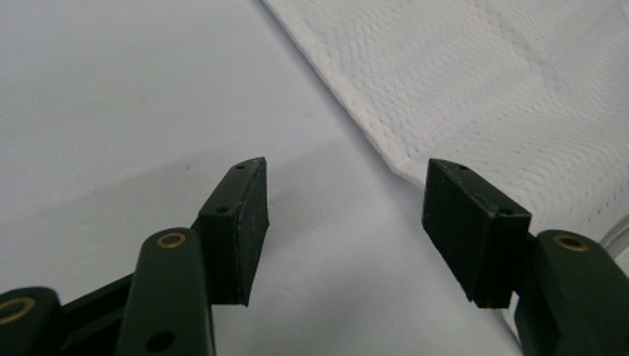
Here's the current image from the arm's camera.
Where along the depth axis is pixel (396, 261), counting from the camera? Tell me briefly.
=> 13.9 cm.
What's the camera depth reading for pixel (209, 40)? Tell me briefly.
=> Close to 15.0 cm.
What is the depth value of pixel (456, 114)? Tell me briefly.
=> Looks like 17.1 cm.
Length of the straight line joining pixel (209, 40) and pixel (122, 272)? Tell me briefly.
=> About 10.6 cm apart.
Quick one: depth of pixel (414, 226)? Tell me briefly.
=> 14.7 cm, roughly.
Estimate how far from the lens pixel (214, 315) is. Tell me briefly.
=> Approximately 11.4 cm.
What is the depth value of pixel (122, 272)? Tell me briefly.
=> That's 11.1 cm.
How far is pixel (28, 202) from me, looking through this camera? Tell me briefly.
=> Looks like 11.0 cm.
